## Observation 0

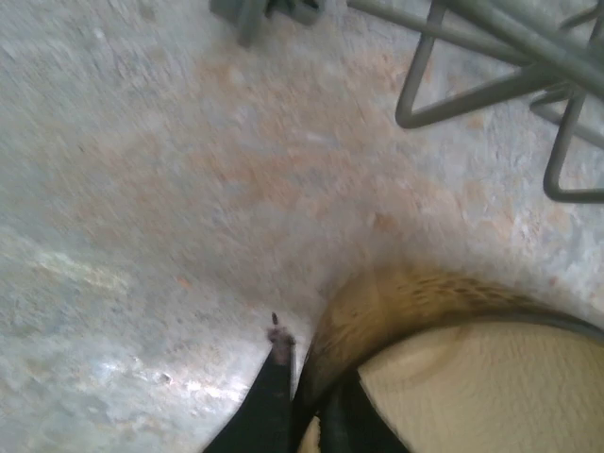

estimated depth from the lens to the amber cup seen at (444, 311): 14.7 cm
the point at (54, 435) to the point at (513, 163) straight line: 20.5 cm
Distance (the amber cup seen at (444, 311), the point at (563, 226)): 7.8 cm
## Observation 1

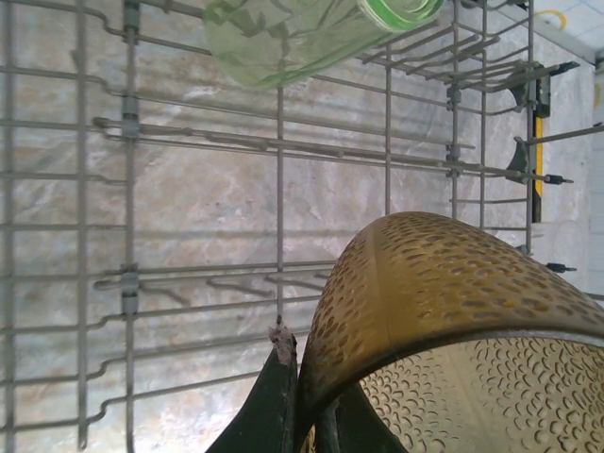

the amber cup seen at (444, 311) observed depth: 7.0 cm
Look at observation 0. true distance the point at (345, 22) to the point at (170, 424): 16.1 cm
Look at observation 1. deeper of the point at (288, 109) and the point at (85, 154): the point at (288, 109)
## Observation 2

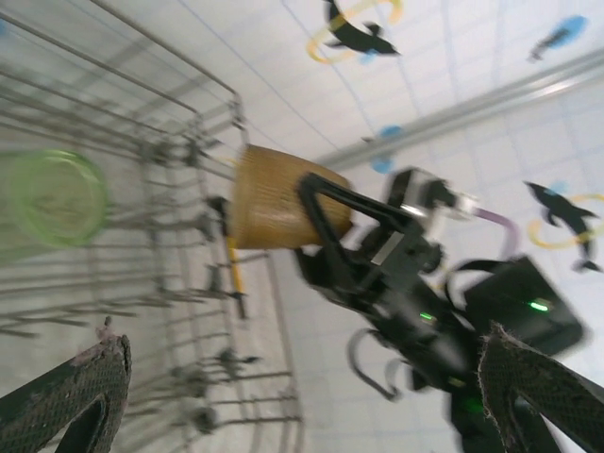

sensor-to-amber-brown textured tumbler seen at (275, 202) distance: 23.7 cm
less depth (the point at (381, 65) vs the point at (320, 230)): the point at (320, 230)
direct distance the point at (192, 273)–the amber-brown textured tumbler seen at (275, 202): 37.3 cm
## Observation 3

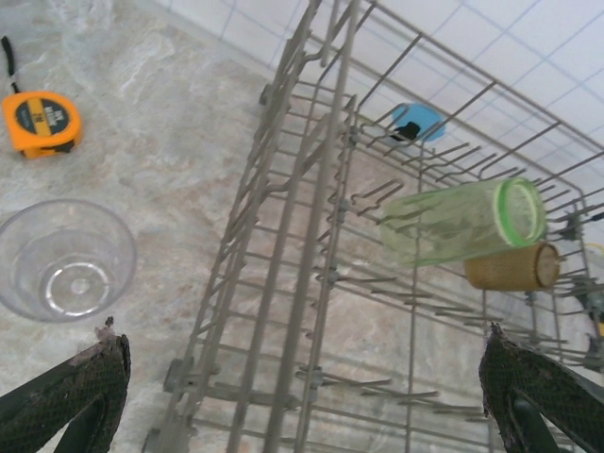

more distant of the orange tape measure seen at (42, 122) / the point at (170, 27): the point at (170, 27)
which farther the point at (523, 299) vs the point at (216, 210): the point at (523, 299)
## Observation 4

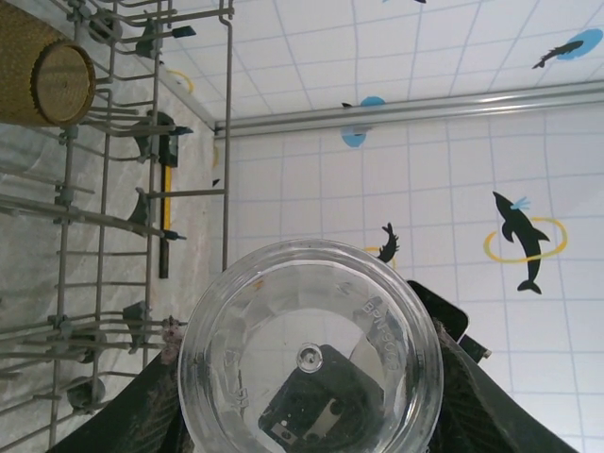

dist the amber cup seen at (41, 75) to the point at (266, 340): 19.7 cm
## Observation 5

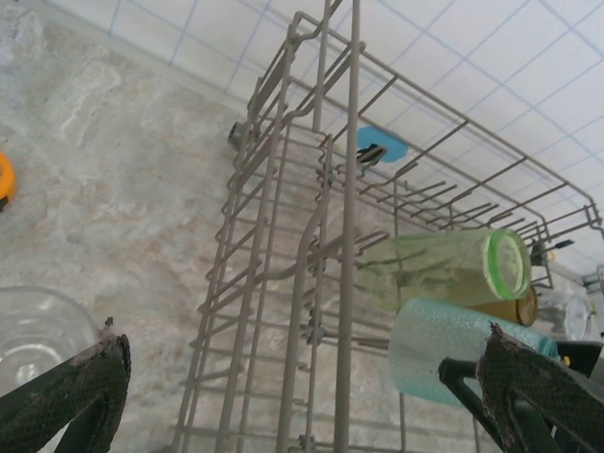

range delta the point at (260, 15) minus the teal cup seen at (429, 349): 13.5 cm
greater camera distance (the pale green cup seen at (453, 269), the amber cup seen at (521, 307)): the amber cup
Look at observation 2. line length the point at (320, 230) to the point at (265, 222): 3.6 cm
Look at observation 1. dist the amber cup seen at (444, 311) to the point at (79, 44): 29.8 cm
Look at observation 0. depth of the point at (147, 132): 12.3 cm
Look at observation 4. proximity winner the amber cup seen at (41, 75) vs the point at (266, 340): the point at (266, 340)
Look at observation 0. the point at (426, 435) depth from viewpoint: 13.8 cm
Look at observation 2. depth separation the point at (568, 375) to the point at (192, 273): 49.8 cm
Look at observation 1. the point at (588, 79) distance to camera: 58.0 cm
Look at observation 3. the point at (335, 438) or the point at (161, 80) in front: the point at (335, 438)
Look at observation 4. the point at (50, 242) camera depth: 34.1 cm
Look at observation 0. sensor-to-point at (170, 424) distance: 13.2 cm
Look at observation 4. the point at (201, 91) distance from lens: 65.6 cm
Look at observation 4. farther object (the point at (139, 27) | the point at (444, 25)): the point at (444, 25)
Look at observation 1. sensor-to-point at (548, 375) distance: 11.6 cm
